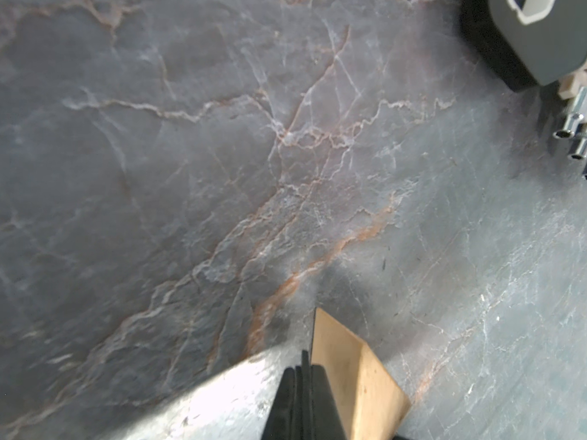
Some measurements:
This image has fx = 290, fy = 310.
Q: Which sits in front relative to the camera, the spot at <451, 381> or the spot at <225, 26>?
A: the spot at <225, 26>
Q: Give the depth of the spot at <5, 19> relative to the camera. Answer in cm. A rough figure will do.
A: around 6 centimeters
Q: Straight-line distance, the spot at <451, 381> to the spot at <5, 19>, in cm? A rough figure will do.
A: around 24 centimeters
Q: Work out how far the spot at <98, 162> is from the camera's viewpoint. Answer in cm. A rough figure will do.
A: around 7 centimeters
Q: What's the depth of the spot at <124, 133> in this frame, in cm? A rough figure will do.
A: around 8 centimeters
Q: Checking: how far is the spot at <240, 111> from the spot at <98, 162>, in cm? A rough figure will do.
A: around 4 centimeters
